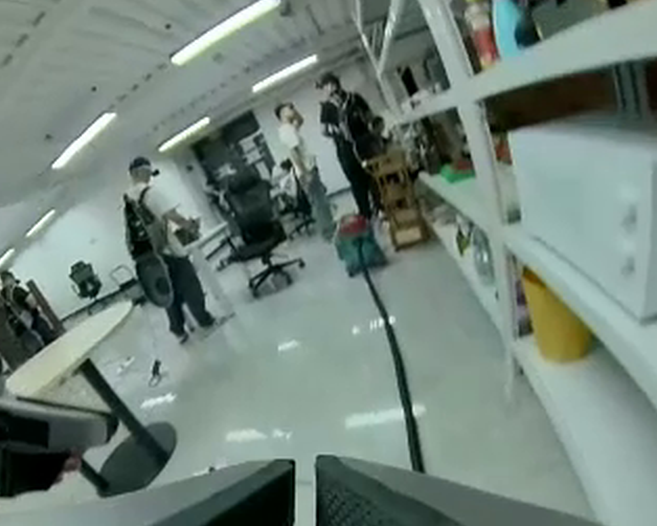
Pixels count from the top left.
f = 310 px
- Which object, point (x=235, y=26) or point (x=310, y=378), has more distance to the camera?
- Point (x=235, y=26).
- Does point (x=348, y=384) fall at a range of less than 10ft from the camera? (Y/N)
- Y.
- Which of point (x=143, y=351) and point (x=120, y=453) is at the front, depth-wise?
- Point (x=120, y=453).
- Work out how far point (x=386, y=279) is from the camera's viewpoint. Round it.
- 8ft.
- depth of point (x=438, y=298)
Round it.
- 6ft.
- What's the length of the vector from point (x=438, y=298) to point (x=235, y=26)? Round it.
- 10ft.
